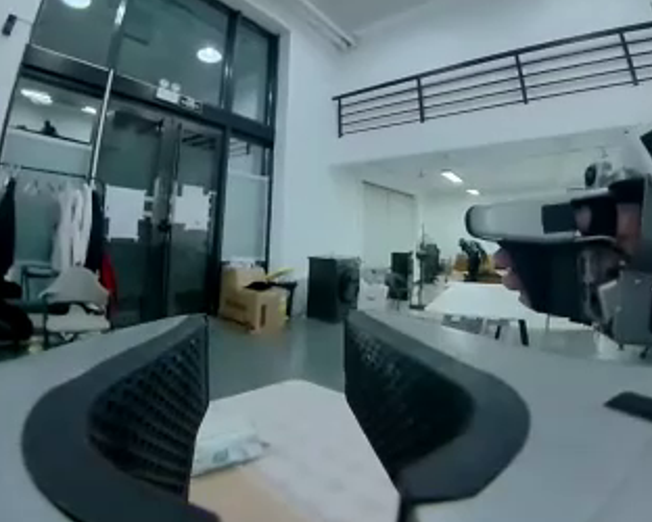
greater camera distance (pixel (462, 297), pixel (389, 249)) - pixel (389, 249)
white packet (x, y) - (233, 452)
